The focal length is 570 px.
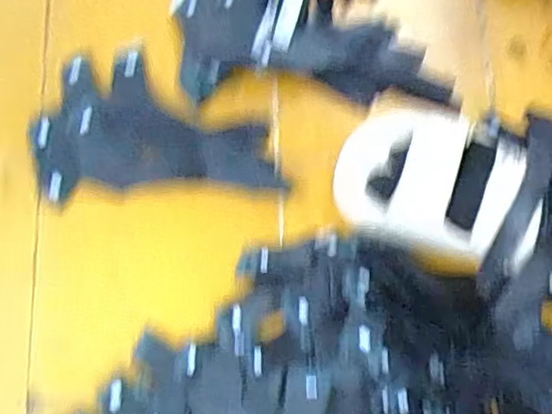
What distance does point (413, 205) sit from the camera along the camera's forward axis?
454 mm

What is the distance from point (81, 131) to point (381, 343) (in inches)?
11.64

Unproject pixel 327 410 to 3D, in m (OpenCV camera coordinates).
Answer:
(0.039, 0.155, 0.438)

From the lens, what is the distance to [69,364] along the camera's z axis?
1.461ft

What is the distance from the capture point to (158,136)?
1.610ft

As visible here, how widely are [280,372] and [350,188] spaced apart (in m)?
0.156

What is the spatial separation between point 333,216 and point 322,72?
0.128m

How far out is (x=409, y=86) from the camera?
52.3 centimetres

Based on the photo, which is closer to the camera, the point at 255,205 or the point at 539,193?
the point at 539,193

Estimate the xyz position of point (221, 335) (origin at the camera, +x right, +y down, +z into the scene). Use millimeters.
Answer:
(-43, 102, 455)

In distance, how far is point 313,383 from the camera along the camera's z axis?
44.2cm

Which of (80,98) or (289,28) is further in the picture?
(80,98)

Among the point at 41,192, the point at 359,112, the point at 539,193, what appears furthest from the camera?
the point at 359,112

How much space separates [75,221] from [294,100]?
0.692 ft

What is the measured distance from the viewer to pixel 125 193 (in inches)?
18.86

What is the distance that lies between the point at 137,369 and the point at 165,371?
0.021m

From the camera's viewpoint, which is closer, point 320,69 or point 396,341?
point 396,341

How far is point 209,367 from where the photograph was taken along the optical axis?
45.0 cm

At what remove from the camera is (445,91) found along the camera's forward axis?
52.5 cm

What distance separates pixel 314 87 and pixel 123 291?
0.239 m

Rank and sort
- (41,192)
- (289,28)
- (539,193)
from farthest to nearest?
(41,192) → (539,193) → (289,28)

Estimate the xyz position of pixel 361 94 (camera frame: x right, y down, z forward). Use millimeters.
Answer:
(77, -101, 516)

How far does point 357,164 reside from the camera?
470 millimetres
